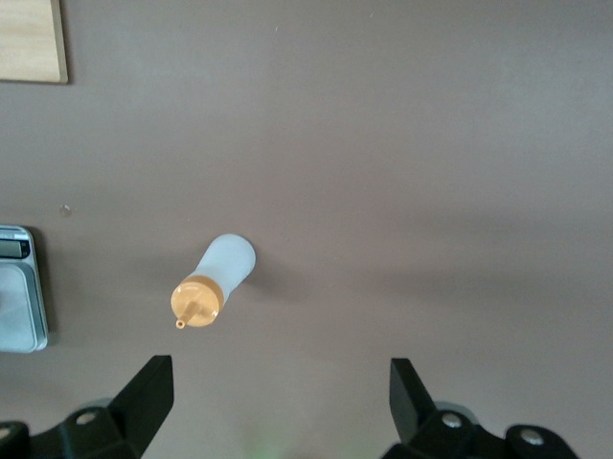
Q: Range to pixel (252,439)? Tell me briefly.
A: Pixel (252,439) sits about 25.1 inches away.
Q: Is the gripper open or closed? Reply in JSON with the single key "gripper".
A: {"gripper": "open"}
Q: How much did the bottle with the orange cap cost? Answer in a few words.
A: Can't tell from the photo.
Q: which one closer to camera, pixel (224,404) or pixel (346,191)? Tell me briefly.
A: Closer: pixel (346,191)
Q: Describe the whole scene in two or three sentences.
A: A pale bottle with an orange cap and nozzle lies on its side on a plain greyish surface. At the left edge are part of a light-coloured device with a small display and, above it, the corner of a pale wooden board. Two black gripper fingers reach in from the bottom of the view.
